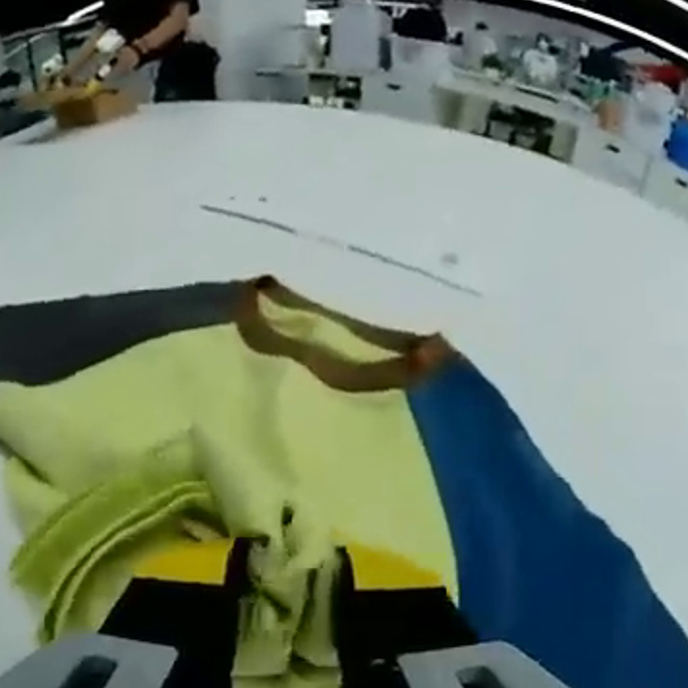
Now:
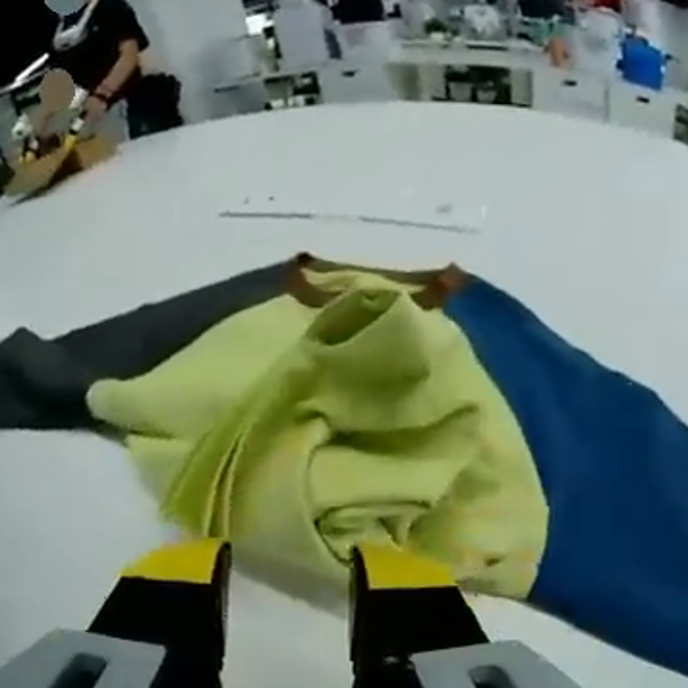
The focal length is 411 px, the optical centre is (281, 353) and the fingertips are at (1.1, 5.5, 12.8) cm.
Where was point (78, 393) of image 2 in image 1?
out of view
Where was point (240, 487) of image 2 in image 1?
[90, 584]
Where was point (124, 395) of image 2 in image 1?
[16, 409]
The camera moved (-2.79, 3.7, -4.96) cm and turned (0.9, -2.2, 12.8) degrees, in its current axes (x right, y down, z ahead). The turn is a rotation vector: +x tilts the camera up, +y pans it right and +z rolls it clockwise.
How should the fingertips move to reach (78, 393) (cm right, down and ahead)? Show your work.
In image 1: out of view, so can't triangulate
Depth ~ 27.3 cm
Right of the camera ~ -14.8 cm
Down from the camera ~ 2.9 cm
Offset = (right, down, depth) - fingertips = (-14.8, 2.9, 27.3) - (1.1, 5.5, 12.8) = (-15.9, -2.6, 14.5) cm
Between the fingers? no
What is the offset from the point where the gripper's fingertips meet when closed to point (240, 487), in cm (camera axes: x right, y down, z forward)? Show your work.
In image 1: (90, 584)
Lens distortion: too large to triangulate
Depth ~ 16.4 cm
Right of the camera ~ -1.7 cm
Down from the camera ~ 5.6 cm
Offset = (right, down, depth) - fingertips = (-1.7, 5.6, 16.4) - (1.1, 5.5, 12.8) = (-2.8, 0.1, 3.6) cm
Between the fingers? no
